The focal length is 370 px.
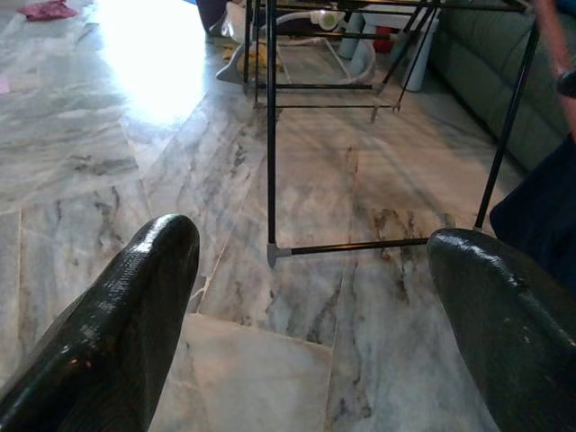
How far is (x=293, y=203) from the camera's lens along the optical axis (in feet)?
3.326

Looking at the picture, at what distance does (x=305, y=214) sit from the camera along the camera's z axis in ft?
3.260

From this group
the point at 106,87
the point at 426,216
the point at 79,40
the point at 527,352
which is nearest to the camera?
the point at 527,352

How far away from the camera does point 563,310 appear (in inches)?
2.41

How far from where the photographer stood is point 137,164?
1.052m

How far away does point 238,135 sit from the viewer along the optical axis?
46.49 inches

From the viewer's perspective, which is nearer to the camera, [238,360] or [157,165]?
[238,360]

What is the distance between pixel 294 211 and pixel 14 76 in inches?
43.91

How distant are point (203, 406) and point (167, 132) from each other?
2.690ft

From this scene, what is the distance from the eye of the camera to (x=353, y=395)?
711mm

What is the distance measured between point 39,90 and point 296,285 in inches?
44.00

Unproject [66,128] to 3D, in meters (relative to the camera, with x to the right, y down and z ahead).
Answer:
(-0.696, -0.280, 1.118)

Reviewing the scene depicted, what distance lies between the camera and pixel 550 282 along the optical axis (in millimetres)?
67

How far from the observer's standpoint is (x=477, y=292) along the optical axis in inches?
3.08

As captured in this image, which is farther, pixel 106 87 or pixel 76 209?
pixel 106 87

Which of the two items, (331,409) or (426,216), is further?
(426,216)

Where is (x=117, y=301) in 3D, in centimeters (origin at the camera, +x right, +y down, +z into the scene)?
(-3.0, 1.4, 6.2)

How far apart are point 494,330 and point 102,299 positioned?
7.4 centimetres

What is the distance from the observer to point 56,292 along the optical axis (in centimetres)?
78.5

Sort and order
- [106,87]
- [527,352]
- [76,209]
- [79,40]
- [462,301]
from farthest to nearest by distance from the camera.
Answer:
1. [79,40]
2. [106,87]
3. [76,209]
4. [462,301]
5. [527,352]

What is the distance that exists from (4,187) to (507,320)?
3.900ft

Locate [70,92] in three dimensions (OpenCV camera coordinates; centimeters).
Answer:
(-75.7, -43.5, 124.1)

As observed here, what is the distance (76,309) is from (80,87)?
1.468 metres
